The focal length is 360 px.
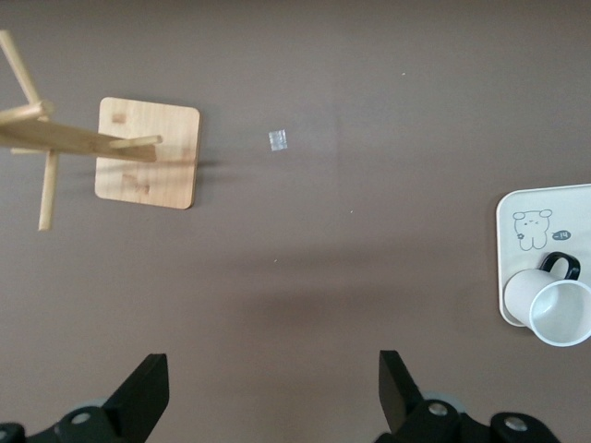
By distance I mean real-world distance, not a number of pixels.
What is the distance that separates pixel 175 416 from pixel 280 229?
0.382m

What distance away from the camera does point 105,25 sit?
55.4cm

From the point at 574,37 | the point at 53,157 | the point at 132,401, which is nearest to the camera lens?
the point at 132,401

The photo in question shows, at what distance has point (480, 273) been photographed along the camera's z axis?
22.46 inches

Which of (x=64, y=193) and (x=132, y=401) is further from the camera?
(x=64, y=193)

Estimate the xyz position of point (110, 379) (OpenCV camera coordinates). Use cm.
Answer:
(-32.9, 27.0, 62.0)

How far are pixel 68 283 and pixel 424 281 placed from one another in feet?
1.954

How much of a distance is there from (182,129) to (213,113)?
0.055 m

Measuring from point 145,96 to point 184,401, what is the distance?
1.692ft

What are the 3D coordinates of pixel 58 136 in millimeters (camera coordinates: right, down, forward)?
(-236, -88, 349)

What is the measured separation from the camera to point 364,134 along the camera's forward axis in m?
0.554

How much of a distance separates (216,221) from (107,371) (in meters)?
0.331

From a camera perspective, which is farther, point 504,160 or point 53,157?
point 504,160

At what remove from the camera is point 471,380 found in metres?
0.591

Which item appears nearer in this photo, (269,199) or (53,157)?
(53,157)

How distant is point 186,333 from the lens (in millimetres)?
604

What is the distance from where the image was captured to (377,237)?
1.872 feet

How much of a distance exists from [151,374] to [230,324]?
0.482 m

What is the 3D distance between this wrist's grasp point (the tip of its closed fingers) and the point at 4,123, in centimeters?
26.4

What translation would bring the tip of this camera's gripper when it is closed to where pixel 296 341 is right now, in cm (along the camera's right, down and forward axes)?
(0.8, 13.2, 43.2)

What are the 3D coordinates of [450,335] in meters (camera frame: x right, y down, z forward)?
(0.249, 0.181, 0.584)

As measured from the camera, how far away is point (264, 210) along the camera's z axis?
0.575 m

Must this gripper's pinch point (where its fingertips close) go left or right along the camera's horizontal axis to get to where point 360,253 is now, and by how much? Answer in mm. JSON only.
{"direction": "right", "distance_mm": 110}

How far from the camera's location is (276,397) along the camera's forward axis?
2.000ft

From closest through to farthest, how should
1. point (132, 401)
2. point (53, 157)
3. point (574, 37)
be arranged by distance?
point (132, 401) → point (53, 157) → point (574, 37)

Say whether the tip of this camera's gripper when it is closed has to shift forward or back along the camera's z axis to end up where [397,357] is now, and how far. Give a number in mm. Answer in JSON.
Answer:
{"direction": "back", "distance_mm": 25}

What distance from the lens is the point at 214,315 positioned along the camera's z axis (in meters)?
0.598
